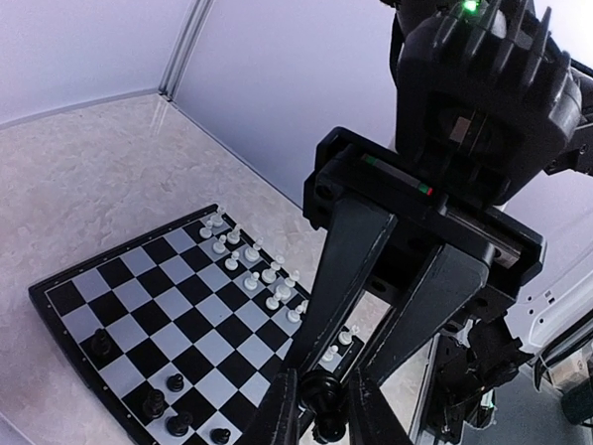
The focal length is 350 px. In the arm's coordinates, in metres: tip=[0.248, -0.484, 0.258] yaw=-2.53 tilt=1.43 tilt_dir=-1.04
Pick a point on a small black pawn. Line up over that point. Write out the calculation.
Small black pawn: pixel (179, 423)
Going straight down, the gripper lands at: (323, 386)
Offset right in the picture ~ -0.014 m
Offset up in the picture ~ 0.049 m, ignoring height (the point only appears below the landing spot because of the viewpoint)
Picture right, in the arm's axes = (cos(yaw), sin(yaw)) = (cos(-2.53), sin(-2.53)) = (-0.819, -0.574)
Picture up, in the arm's axes = (-sin(yaw), cos(yaw)) = (0.574, -0.819)
Move = offset right * picture right + offset up * picture up = -0.014 * (-0.819, -0.574) + 0.049 * (0.574, -0.819) = (0.040, -0.032) m
New position = tip + move = (0.248, -0.484) + (0.040, -0.032) = (0.288, -0.516) m
Length of the move = sqrt(0.040**2 + (-0.032)**2) = 0.051 m
Lined up before moving (within 0.02 m)? 0.051 >= 0.02, so no
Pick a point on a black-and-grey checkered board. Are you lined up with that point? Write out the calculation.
Black-and-grey checkered board: pixel (177, 314)
Going straight down, the gripper lands at: (323, 386)
Offset right in the picture ~ -0.042 m
Offset up in the picture ~ 0.163 m
Picture right, in the arm's axes = (cos(yaw), sin(yaw)) = (cos(-2.53), sin(-2.53)) = (-0.819, -0.574)
Picture up, in the arm's axes = (-sin(yaw), cos(yaw)) = (0.574, -0.819)
Move = offset right * picture right + offset up * picture up = -0.042 * (-0.819, -0.574) + 0.163 * (0.574, -0.819) = (0.128, -0.109) m
New position = tip + move = (0.248, -0.484) + (0.128, -0.109) = (0.376, -0.593) m
Length of the move = sqrt(0.128**2 + (-0.109)**2) = 0.168 m
Lined up (within 0.02 m)? 0.168 >= 0.02, so no
